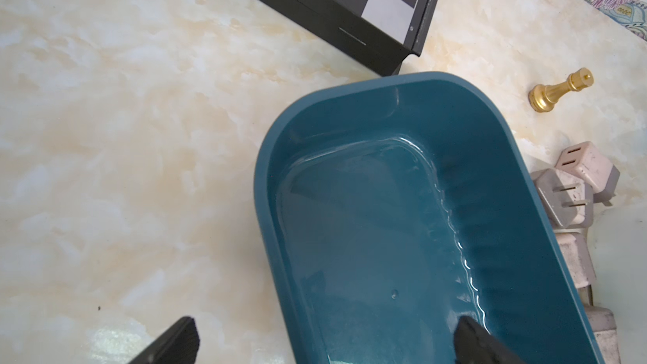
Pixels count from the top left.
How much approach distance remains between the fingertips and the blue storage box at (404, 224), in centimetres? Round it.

10 centimetres

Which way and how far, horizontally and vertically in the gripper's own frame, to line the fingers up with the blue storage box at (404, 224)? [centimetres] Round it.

6 centimetres to the right, then 3 centimetres down

